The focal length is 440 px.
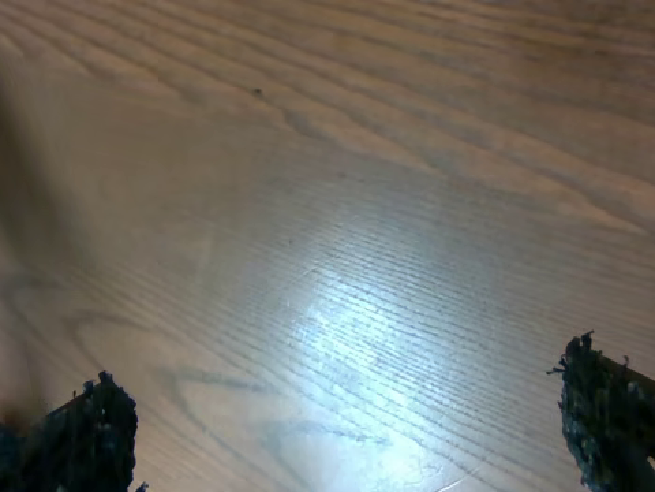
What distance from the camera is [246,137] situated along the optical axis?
0.29 metres

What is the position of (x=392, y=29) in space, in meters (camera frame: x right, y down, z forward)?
(0.036, -0.121, 0.245)

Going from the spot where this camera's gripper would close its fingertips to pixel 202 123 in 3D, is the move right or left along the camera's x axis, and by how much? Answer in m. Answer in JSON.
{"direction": "left", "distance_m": 0.086}

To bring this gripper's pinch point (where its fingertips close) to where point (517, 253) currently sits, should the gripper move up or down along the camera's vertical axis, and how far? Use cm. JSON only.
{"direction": "up", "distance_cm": 3.0}

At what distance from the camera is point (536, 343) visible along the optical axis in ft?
0.82

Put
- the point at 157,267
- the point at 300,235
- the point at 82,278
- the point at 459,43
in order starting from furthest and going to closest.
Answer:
the point at 82,278 > the point at 157,267 > the point at 300,235 > the point at 459,43

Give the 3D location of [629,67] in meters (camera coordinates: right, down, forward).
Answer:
(0.145, -0.085, 0.209)

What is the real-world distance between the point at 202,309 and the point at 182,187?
92 millimetres

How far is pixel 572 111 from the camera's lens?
0.22m

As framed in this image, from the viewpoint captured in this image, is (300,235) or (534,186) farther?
(300,235)

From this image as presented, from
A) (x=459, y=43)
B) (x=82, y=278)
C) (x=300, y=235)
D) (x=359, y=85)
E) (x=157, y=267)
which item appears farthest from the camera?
(x=82, y=278)

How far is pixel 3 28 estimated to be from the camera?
35.6cm

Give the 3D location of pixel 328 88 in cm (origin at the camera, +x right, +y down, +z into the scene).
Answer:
(0.0, -9.5, 26.6)

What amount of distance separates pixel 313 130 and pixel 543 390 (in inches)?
8.06

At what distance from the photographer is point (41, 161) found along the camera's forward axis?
0.37 meters

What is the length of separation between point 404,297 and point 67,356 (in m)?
0.32

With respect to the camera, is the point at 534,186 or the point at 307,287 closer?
the point at 534,186

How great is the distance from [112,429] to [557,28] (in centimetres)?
24.9

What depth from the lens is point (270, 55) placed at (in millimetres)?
275

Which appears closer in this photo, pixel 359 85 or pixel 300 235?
pixel 359 85

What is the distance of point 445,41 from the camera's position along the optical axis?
23.7cm

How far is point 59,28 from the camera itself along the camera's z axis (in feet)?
1.09

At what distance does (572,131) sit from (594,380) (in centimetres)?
17.7

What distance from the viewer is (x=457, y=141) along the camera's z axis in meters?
0.24

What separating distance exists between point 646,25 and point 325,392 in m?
0.28

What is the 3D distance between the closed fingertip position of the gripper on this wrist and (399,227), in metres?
0.18

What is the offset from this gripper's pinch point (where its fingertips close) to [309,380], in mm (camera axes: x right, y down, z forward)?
(-13, 60, 218)
